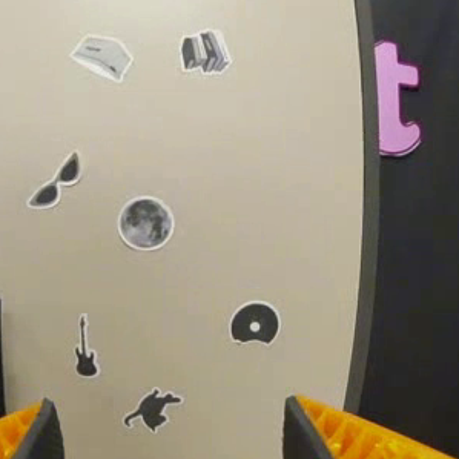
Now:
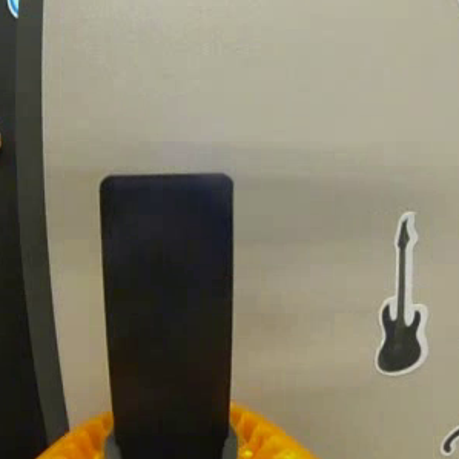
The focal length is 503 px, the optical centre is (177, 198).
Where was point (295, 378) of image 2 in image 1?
[37, 380]
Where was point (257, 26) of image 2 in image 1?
[22, 242]
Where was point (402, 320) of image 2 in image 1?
[85, 354]
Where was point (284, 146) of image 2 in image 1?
[30, 290]
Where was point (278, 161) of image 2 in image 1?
[27, 295]
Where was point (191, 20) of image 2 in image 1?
out of view
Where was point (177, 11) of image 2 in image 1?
out of view
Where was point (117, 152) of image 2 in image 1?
out of view
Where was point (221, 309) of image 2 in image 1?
out of view
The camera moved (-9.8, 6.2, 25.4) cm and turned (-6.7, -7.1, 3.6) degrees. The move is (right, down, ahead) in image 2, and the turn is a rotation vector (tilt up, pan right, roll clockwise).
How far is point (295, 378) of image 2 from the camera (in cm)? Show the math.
In image 1: (37, 380)
Lens distortion: too large to triangulate
Depth ≈ 15.9 cm
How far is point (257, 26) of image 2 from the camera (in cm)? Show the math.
In image 1: (22, 242)
Lens distortion: too large to triangulate
Depth ≈ 14.8 cm
